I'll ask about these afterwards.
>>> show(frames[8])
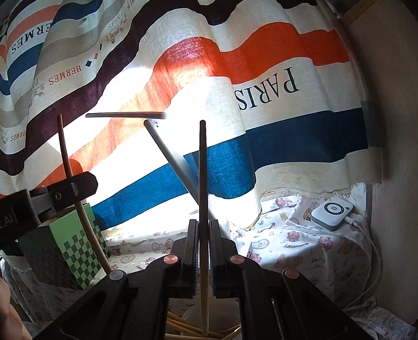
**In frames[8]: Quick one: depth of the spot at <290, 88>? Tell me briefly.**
It's roughly 198 mm from the lens.

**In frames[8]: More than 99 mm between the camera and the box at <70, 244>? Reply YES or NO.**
YES

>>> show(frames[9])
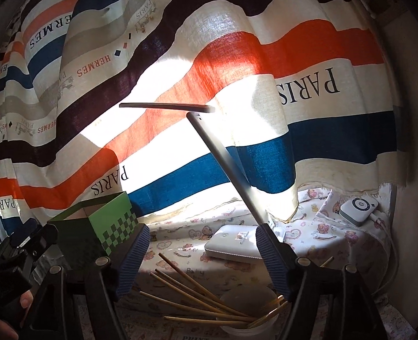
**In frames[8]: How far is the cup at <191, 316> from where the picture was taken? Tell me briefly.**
Estimated at 189 mm.

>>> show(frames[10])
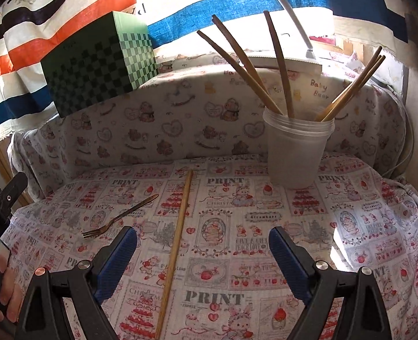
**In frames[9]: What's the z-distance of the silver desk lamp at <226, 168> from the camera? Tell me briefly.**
Looks like 249 mm.

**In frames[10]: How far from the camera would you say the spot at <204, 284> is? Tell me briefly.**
143 mm.

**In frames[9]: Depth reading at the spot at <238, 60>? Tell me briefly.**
Depth: 181 mm.

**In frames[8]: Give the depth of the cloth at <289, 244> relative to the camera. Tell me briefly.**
249 mm from the camera.

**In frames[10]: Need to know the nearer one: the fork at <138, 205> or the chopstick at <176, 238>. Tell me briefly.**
The chopstick is closer to the camera.

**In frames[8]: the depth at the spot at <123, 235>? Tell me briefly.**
Somewhere near 335 mm.

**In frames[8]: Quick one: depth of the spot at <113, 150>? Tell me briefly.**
Depth: 320 mm.

